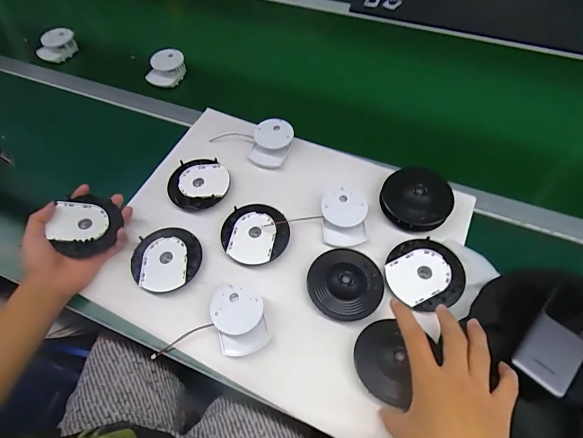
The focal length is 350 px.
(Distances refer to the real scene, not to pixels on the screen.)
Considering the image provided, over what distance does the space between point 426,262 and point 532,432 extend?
206mm

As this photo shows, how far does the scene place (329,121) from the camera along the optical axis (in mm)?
947

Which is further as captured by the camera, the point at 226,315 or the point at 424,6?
the point at 424,6

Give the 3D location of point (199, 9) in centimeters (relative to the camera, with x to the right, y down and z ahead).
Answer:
(-24.5, -55.9, 93.1)

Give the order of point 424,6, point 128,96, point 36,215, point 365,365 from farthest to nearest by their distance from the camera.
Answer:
point 424,6 → point 128,96 → point 36,215 → point 365,365

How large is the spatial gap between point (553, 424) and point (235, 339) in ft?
1.163

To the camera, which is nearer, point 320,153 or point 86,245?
point 86,245

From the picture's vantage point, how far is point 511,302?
41.9 centimetres

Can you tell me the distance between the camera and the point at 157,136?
66.1 centimetres

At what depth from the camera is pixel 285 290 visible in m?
0.471

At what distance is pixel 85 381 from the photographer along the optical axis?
1.944ft

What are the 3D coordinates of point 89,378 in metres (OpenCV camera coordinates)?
(-0.345, 0.271, 0.591)

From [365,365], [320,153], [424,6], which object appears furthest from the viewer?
[424,6]

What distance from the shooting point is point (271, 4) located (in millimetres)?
885

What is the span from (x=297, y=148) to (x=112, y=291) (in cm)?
35.7

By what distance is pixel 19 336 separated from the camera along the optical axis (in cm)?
44.5

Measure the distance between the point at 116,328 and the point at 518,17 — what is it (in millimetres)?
1076

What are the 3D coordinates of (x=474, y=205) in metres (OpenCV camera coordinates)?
(0.275, -0.021, 0.542)

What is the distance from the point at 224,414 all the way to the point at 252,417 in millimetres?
49

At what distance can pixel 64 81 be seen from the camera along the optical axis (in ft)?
2.306

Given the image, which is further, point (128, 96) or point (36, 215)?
point (128, 96)

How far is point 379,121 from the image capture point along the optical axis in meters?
0.929

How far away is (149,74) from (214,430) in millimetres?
657
